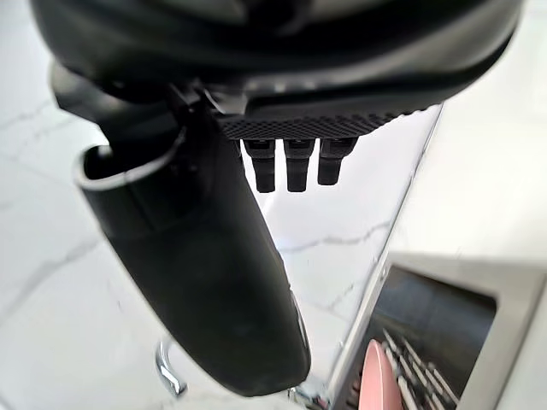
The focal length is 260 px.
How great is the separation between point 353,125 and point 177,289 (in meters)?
0.063

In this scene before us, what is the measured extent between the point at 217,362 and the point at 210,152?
0.058 metres

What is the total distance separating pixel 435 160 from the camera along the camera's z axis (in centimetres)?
51.9

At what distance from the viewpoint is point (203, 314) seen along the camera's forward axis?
0.063 metres

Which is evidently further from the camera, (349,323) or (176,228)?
(349,323)

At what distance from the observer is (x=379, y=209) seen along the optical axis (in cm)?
59.4

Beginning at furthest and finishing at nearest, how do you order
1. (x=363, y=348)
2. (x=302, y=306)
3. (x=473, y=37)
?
(x=302, y=306)
(x=363, y=348)
(x=473, y=37)

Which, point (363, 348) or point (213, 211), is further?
point (363, 348)

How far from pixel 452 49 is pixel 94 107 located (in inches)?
2.62

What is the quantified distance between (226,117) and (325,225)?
571mm

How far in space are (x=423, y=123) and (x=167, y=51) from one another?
68.3 cm

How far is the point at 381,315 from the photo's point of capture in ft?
1.412

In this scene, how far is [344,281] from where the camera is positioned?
589 mm

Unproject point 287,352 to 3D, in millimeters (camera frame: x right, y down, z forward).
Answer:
(3, 45, 81)

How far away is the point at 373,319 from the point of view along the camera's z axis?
0.439m

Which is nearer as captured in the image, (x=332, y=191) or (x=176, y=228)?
(x=176, y=228)

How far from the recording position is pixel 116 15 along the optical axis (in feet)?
0.125

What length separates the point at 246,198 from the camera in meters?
0.064

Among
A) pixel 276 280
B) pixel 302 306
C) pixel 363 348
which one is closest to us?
pixel 276 280

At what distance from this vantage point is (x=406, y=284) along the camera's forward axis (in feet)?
1.334

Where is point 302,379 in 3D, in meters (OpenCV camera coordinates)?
(0.009, 0.061, 0.092)

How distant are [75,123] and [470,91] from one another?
94.2cm

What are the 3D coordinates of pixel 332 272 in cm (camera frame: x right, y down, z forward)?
(13.0, 15.1, 59.6)
